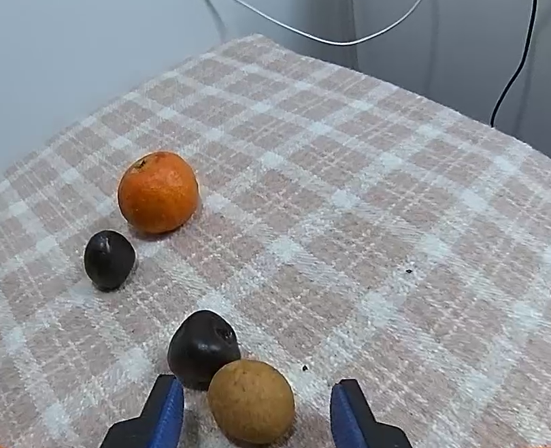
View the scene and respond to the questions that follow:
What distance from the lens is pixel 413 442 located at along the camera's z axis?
114 mm

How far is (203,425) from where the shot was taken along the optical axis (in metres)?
0.126

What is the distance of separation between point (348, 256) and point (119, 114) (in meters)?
0.210

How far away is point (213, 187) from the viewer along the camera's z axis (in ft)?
0.701

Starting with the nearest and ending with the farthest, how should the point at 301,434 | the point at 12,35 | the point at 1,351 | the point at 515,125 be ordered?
the point at 301,434, the point at 1,351, the point at 12,35, the point at 515,125

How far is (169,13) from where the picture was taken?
316 millimetres

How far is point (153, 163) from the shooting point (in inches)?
7.28

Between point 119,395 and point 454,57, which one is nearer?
point 119,395

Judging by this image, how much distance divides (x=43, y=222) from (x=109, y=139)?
7.9 centimetres

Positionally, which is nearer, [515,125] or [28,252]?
[28,252]

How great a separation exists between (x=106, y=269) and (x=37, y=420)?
69 millimetres

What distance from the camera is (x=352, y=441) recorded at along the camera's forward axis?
8.6 cm

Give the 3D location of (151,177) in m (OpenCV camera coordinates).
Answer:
(-0.055, -0.022, 0.180)

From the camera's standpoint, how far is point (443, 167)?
0.203 metres

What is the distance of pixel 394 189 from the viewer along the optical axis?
7.68 inches

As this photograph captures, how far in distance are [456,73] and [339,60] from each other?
149 mm

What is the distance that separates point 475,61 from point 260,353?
39.1cm

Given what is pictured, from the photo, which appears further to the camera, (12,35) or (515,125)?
(515,125)

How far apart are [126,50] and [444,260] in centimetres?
28.2

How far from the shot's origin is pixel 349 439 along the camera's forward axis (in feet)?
0.292

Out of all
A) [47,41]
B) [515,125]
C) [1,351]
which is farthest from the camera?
[515,125]

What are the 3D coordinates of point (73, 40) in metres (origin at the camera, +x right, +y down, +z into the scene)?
(-0.147, -0.143, 0.268)

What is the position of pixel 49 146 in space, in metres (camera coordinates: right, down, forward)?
(-0.166, -0.063, 0.278)
